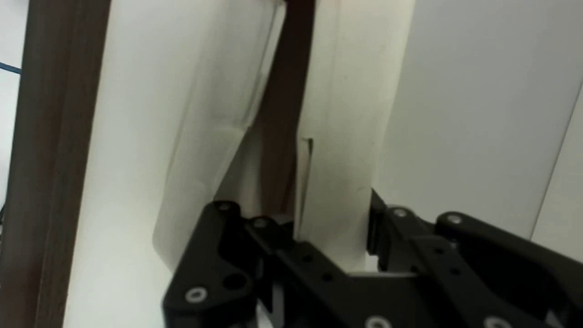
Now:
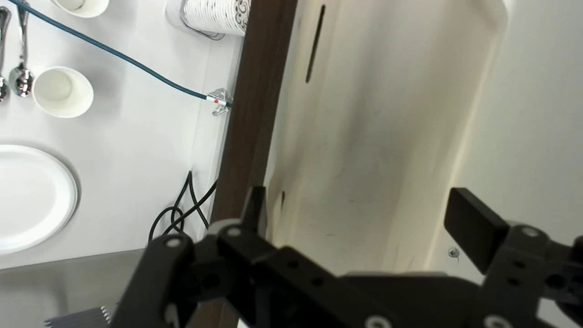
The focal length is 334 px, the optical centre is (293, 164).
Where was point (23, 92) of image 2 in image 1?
out of view
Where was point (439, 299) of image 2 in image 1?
on the gripper
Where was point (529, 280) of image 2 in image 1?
on the gripper
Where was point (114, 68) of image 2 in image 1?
out of view
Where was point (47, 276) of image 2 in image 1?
out of view
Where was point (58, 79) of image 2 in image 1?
out of view
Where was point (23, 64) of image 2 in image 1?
out of view
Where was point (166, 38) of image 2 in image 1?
out of view
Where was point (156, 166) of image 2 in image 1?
out of view
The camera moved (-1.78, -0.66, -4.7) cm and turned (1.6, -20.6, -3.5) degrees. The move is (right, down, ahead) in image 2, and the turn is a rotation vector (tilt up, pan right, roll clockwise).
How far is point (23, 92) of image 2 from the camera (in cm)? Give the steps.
Same point in image 1: out of view, so can't triangulate
Estimated depth ≈ 62.2 cm
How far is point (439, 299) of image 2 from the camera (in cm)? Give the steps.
Same point in image 1: it moves with the camera, so can't triangulate
Estimated depth ≈ 8.7 cm
